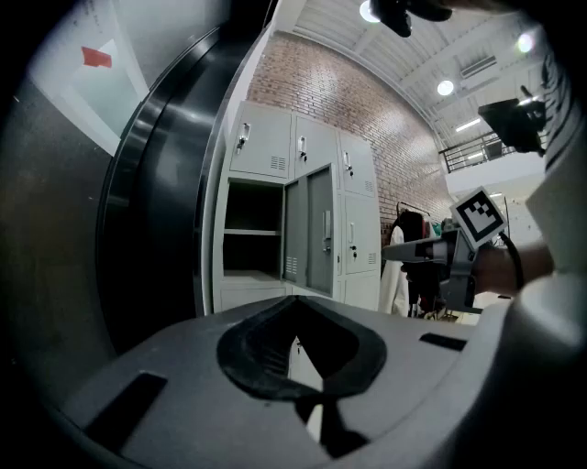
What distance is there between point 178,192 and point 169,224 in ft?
0.290

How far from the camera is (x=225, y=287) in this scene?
47.0 centimetres

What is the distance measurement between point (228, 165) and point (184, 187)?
0.261 m

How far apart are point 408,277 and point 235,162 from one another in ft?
2.196

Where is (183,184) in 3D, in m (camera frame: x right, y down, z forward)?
(-0.298, -0.129, 0.303)

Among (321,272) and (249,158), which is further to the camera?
(249,158)

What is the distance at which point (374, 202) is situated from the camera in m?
0.789

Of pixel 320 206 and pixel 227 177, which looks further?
pixel 227 177

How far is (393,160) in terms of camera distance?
173.7cm

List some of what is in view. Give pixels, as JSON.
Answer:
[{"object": "bright ceiling lamps", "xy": [447, 86]}]

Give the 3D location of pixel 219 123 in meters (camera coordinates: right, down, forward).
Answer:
(-0.259, -0.377, 0.368)

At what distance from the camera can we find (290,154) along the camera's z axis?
2.009 ft

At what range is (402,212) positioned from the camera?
121.3 cm

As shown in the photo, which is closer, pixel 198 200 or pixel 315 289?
pixel 198 200

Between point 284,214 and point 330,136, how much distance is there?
0.574 m

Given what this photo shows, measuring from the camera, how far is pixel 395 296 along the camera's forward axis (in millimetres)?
992

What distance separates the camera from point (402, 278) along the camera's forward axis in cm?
99.0

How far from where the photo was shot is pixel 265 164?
1.858ft
